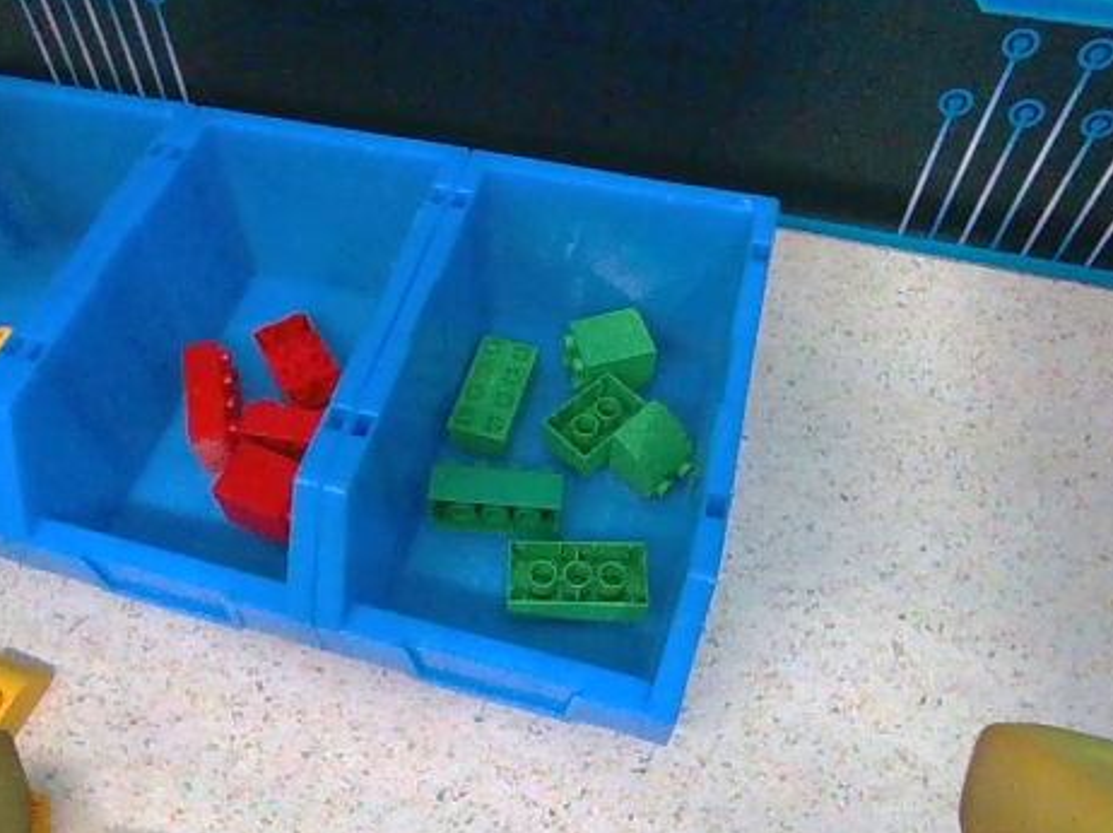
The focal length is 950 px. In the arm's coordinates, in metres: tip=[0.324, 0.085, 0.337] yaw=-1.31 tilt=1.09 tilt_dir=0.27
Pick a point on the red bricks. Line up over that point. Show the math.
Red bricks: at (251, 429)
Spot straight below the gripper: below the image
Gap right in the image ≈ -0.124 m
Gap up in the image ≈ 0.252 m
Image right, in the arm's axes = (cos(yaw), sin(yaw)) = (cos(-1.31), sin(-1.31)) = (0.258, -0.966)
Image up, in the arm's axes = (-sin(yaw), cos(yaw)) = (0.966, 0.258)
Move = gap right * image right + gap up * image up = -0.124 * (0.258, -0.966) + 0.252 * (0.966, 0.258) = (0.211, 0.185) m
Goal = tip + move = (0.324, 0.085) + (0.211, 0.185) = (0.535, 0.270) m
Length of the move = sqrt(0.211^2 + 0.185^2) = 0.281 m
Lined up before the move (within 0.02 m)? 0.281 >= 0.02, so no
